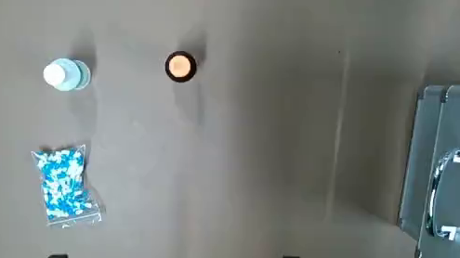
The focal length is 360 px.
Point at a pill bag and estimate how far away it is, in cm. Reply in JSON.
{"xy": [70, 204], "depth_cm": 60.6}
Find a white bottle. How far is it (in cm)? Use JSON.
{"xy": [66, 74], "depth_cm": 49.0}
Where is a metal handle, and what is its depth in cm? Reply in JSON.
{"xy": [458, 154], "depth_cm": 40.6}
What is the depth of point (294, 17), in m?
0.564
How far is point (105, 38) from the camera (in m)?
0.567
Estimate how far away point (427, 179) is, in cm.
52.8
